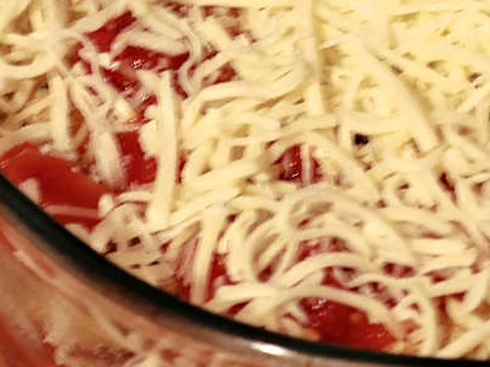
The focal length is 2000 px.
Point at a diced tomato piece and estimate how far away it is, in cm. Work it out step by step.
Location: (128, 60)
Opposite edges: (86, 36), (183, 93)
Size in pixels = sqrt((183 - 86)^2 + (93 - 36)^2) = 113 px
Actual size: about 2.3 cm
Distance = focal length * actual size / size in pixels = 2000 * 2.3 / 113 = 40.7 cm
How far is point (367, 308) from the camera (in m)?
0.384
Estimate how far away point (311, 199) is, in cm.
39.5
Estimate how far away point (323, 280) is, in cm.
38.7
